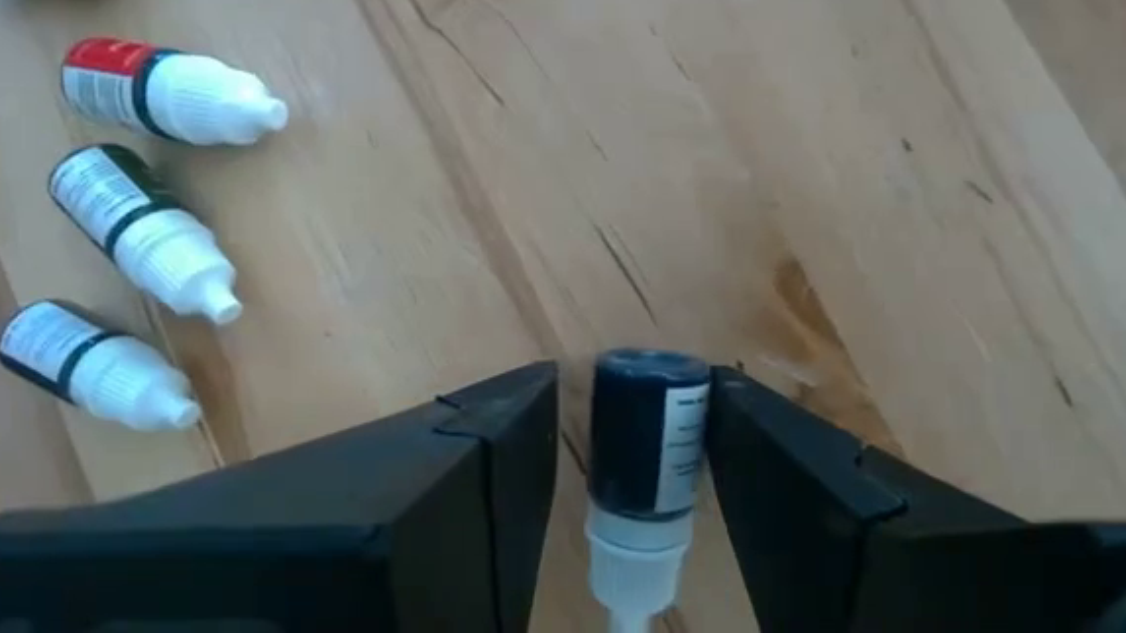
the white cap near <211, 103> maximum length:
1 inch
the white cap near <211, 103> observed depth:
4 inches
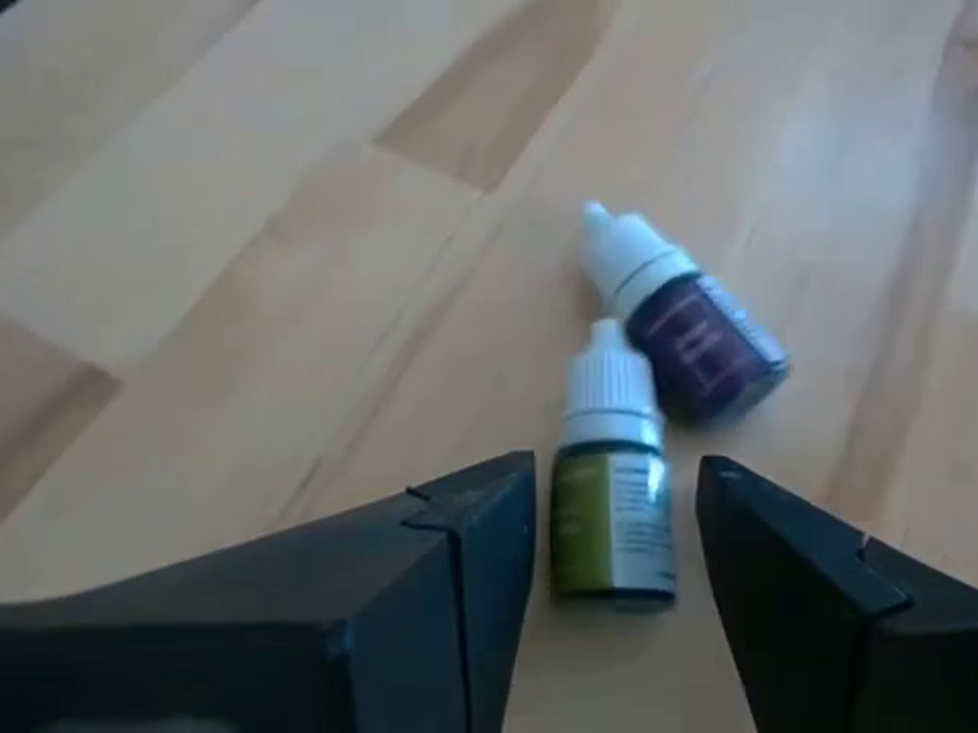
the red-labelled bottle near <720, 363> observed depth:
4 inches
